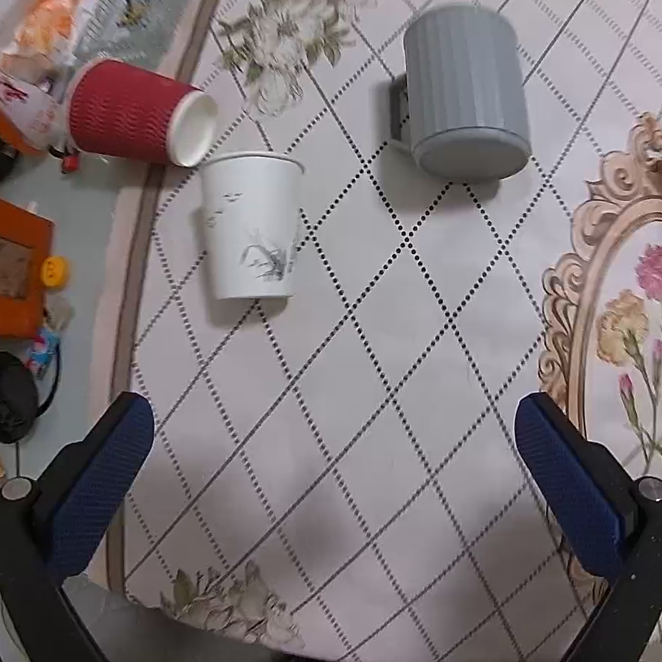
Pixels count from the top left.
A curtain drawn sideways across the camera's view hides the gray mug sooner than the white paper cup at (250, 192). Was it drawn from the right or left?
right
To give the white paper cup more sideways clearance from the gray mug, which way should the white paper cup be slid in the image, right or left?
left
